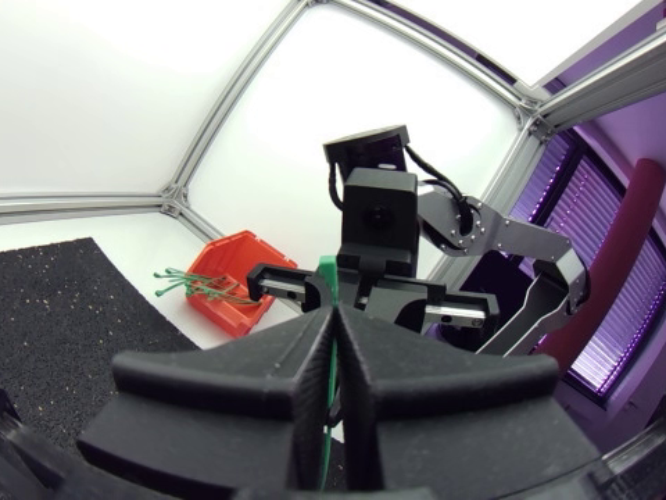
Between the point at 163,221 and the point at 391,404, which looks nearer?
the point at 391,404

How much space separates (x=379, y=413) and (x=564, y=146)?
308.4 centimetres

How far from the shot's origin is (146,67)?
46.0 centimetres

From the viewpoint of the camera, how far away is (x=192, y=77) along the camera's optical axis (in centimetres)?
59.8

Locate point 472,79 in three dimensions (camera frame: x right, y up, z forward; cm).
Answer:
(36.5, 43.5, 67.3)

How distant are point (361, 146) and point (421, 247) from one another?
56.9cm

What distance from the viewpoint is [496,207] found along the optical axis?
2.257 feet

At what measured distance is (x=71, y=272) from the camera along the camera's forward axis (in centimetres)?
35.4

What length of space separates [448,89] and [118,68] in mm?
751

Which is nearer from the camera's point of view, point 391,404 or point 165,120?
point 391,404

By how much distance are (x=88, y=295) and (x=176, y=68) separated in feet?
1.619

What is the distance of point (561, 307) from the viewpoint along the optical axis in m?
0.370

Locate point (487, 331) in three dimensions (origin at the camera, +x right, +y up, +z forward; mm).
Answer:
(98, -53, 179)

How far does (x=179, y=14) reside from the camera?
1.408 ft

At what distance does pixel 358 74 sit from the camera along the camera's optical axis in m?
0.713

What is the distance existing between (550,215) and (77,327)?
2.880 meters

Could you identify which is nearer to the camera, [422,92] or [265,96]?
[422,92]

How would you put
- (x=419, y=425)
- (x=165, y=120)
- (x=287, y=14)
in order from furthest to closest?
(x=287, y=14) → (x=165, y=120) → (x=419, y=425)

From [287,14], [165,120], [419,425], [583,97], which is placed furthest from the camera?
[287,14]

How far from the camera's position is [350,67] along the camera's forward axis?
2.337ft

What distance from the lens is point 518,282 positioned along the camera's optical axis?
1.635 metres

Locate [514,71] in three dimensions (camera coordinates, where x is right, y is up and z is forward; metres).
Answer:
(0.434, 0.415, 0.570)

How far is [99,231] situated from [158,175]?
0.910 ft
